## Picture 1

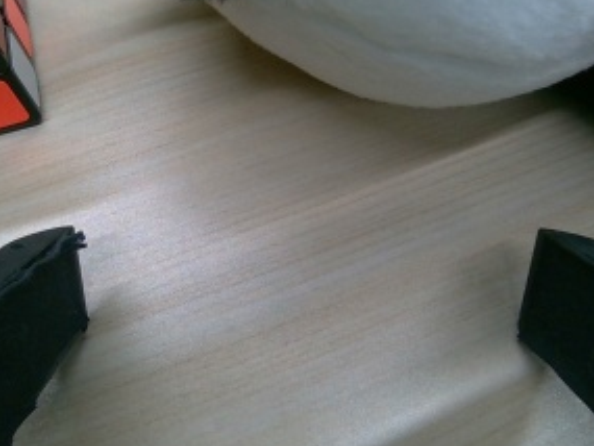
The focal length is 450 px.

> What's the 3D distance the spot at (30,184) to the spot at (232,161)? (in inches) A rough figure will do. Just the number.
2
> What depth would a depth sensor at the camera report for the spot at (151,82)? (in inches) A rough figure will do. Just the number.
5
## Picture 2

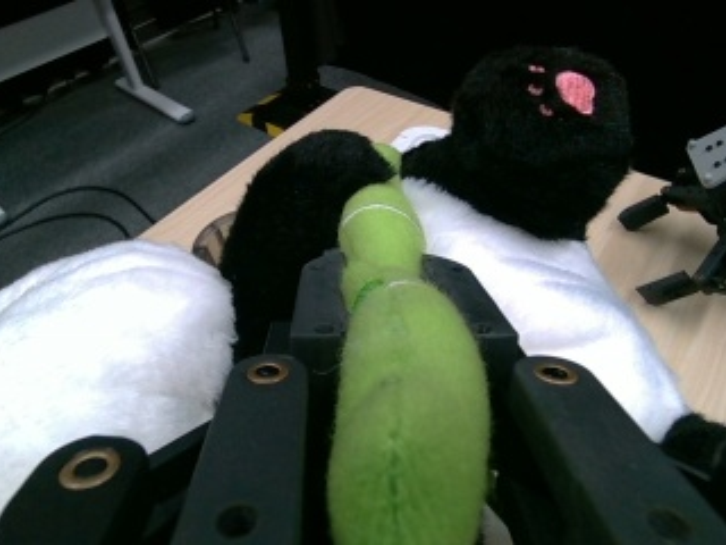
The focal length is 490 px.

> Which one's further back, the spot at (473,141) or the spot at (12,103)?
spot at (12,103)
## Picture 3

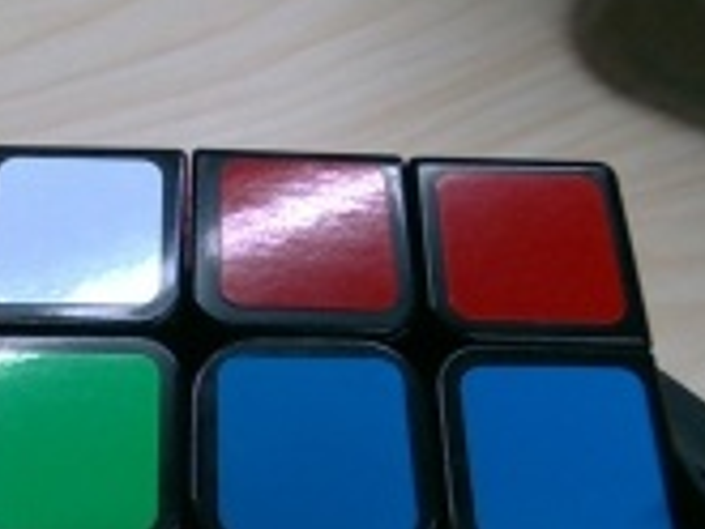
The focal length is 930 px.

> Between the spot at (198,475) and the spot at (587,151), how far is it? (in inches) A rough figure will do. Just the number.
7
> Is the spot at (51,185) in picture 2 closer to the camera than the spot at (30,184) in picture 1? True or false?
False.
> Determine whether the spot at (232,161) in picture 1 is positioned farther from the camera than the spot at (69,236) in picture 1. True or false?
True.
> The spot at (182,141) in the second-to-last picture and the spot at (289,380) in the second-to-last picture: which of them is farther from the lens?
spot at (182,141) in the second-to-last picture
